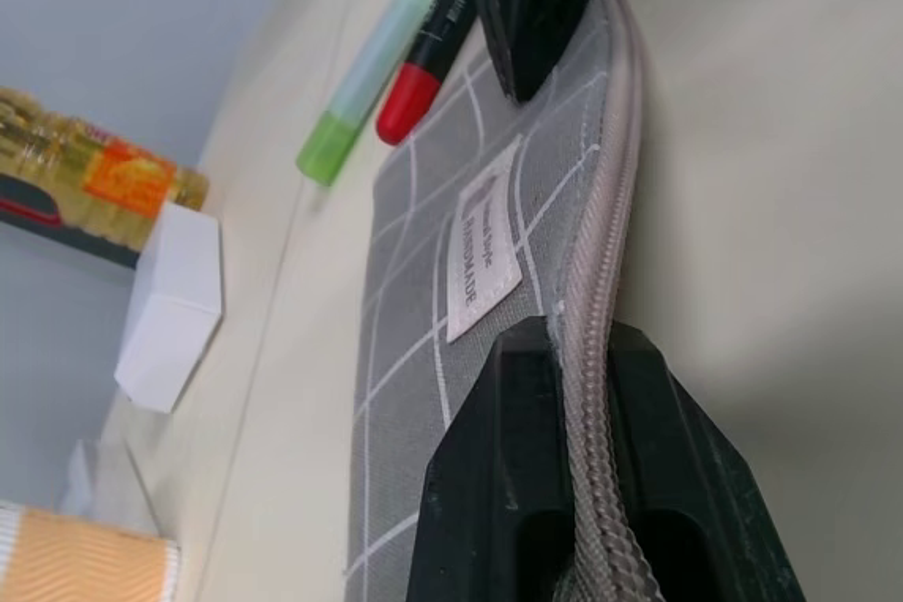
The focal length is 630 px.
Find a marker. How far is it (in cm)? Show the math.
Location: (436, 46)
Edges: (425, 21), (463, 40)
Size in the image = sqrt((463 - 425)^2 + (40 - 21)^2) = 42 px
Actual size: about 1.8 cm
Depth = focal length * actual size / size in the image = 630 * 1.8 / 42 = 27.0 cm
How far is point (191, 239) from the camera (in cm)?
46.9
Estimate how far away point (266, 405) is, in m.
0.287
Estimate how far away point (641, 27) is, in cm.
15.9
